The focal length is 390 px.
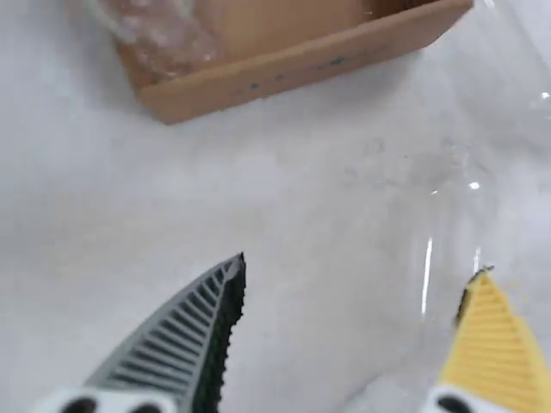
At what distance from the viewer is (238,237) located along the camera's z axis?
8.43 inches

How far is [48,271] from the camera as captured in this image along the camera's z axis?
0.693 feet

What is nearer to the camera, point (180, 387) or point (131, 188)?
point (180, 387)

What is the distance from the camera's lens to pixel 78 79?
0.702 ft

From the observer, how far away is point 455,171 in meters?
0.22

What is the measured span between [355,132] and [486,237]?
94 mm

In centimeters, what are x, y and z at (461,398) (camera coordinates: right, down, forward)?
(3.5, 3.6, 7.3)

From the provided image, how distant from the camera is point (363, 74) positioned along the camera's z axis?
8.63 inches

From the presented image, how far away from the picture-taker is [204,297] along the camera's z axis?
108mm

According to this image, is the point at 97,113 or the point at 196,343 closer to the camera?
the point at 196,343

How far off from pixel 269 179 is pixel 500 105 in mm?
137

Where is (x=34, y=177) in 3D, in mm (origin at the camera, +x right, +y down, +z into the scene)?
(-132, -17, 212)

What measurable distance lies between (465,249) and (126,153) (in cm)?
19.5

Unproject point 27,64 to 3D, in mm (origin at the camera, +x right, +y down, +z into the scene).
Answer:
(-137, -79, 214)

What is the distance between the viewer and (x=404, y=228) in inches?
8.58

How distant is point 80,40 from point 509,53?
240 millimetres

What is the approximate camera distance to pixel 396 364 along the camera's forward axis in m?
0.22

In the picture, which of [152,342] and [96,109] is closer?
[152,342]

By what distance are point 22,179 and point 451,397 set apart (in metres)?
0.23

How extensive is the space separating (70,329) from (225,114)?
0.14 m

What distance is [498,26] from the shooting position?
221mm
